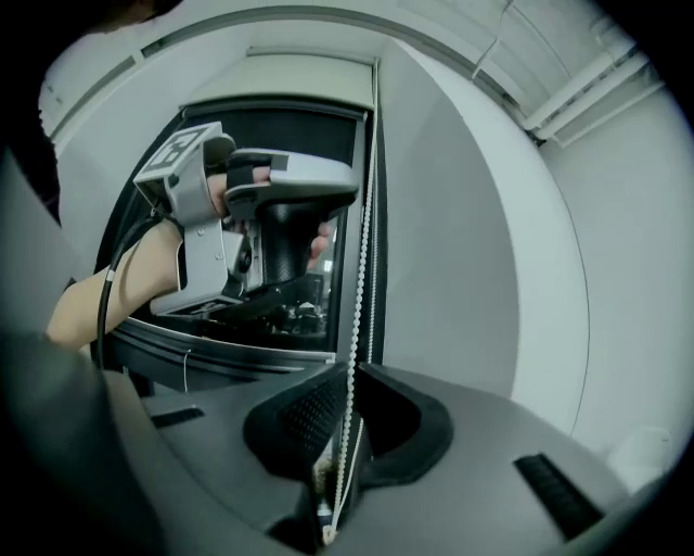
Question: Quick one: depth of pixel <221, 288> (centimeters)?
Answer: 8.6 centimeters

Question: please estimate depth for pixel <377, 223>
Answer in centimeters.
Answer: 33.6 centimeters

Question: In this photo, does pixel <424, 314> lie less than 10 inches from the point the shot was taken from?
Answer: yes

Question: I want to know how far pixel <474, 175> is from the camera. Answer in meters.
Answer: 0.132 meters

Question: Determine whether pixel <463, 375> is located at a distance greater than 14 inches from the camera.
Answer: no

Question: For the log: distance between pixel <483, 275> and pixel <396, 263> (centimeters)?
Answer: 17.2 centimeters

